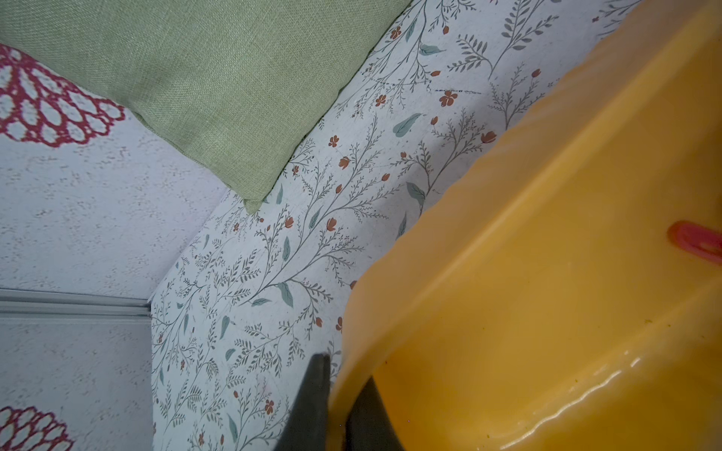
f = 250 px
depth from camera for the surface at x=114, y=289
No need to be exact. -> approximately 0.53 m
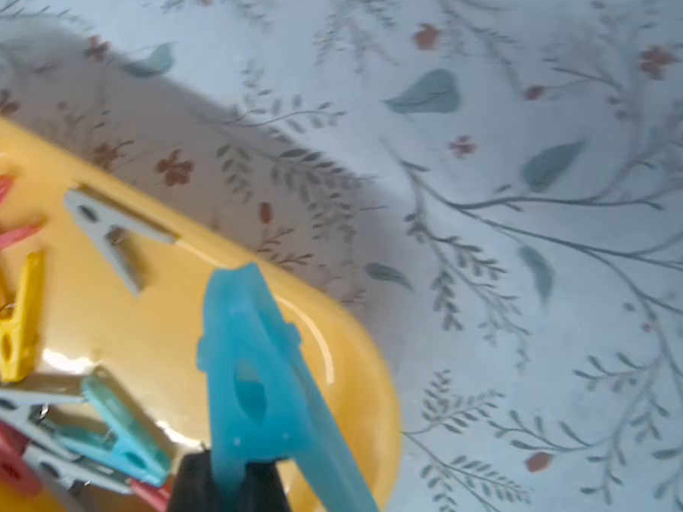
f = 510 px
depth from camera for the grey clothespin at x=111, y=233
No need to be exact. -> approximately 0.22 m
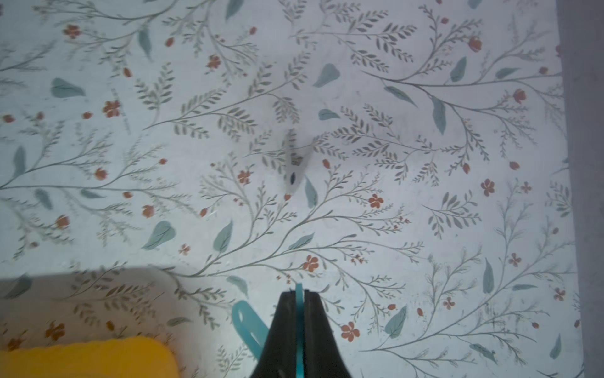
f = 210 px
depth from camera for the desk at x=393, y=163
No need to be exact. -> approximately 0.23 m
